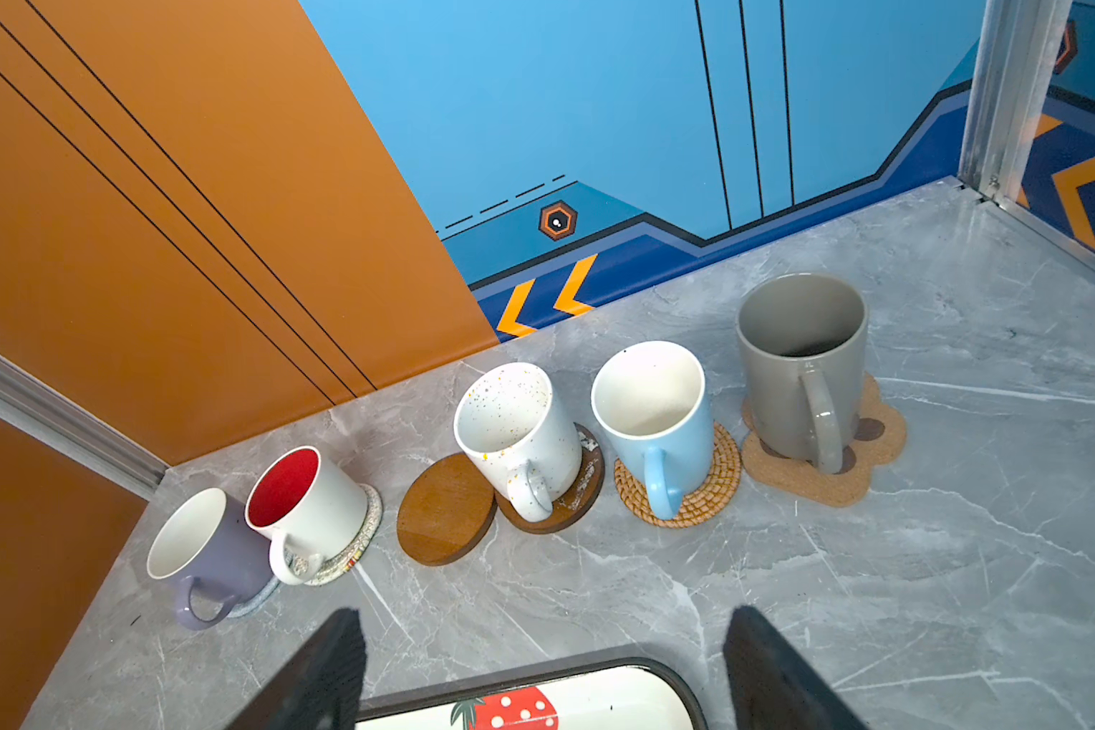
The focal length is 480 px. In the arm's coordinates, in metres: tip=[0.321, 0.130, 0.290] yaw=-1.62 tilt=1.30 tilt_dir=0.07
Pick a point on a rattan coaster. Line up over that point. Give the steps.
Rattan coaster: pixel (704, 503)
Spot straight below the gripper: below the image
Offset right in the image ≈ 0.021 m
Offset up in the image ≈ 0.171 m
Image right, in the arm's axes = (cos(yaw), sin(yaw)) = (cos(-1.62), sin(-1.62)) = (-0.049, -0.999)
Image up, in the arm's axes = (-sin(yaw), cos(yaw)) = (0.999, -0.049)
Move = offset right × image right + offset up × image up = 0.021 × (-0.049, -0.999) + 0.171 × (0.999, -0.049) = (0.170, -0.029) m
New position = tip + move = (0.321, 0.130) + (0.170, -0.029) = (0.491, 0.101) m
Distance to move = √(0.170² + (-0.029)²) = 0.172 m
Already lined up (within 0.02 m)? 0.172 ≥ 0.02, so no
